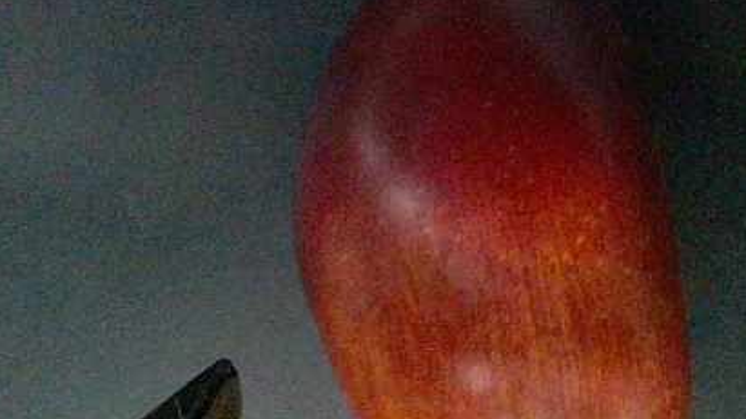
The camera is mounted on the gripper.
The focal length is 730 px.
the mango side-to-side offset: Left by 0.7 centimeters.
